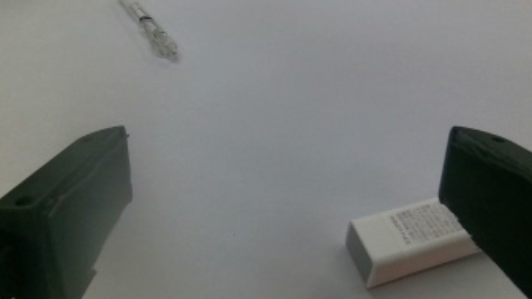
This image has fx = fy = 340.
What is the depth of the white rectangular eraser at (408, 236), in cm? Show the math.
Physical size ≈ 2.2 cm
Opposite edges: (400, 210), (420, 270)
Size in pixels = √((420 − 400)² + (270 − 210)²) = 63 px
Distance = focal length × physical size / size in pixels = 340 × 2.2 / 63 = 11.9 cm
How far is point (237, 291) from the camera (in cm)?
13.0
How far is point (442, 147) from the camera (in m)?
0.183
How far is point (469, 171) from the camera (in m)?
0.081
